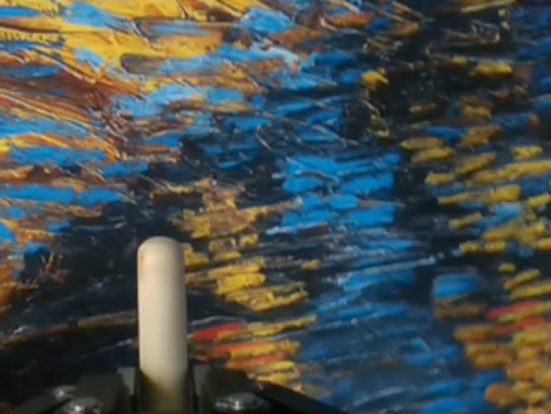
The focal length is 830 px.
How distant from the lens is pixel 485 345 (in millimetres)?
430

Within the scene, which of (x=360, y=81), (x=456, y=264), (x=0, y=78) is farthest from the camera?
(x=456, y=264)

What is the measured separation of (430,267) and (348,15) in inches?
5.05

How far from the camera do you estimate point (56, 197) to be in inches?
15.08

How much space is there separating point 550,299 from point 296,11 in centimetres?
18.8

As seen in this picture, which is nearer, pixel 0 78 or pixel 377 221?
pixel 0 78

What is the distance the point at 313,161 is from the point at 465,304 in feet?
0.34

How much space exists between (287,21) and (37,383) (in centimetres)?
21.2

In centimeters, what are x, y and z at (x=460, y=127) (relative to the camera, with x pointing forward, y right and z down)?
(40.4, 8.6, -3.8)

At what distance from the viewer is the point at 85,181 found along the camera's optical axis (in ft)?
1.26

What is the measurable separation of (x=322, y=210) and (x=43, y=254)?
135mm

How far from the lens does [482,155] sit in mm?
408

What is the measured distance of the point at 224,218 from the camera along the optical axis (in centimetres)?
39.7

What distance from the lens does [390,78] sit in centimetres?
39.3

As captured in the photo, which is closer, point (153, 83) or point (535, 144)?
point (153, 83)

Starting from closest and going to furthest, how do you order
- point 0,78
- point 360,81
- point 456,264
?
point 0,78 → point 360,81 → point 456,264

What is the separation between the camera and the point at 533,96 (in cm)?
40.5

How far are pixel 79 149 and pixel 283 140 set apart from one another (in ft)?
0.32

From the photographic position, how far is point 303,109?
0.39 metres

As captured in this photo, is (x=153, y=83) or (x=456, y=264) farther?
(x=456, y=264)

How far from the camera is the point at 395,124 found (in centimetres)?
39.8

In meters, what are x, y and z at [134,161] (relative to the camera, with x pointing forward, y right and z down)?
(0.385, -0.066, -0.021)

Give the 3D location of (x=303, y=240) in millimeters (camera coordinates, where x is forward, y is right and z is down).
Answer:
(405, 13, 16)
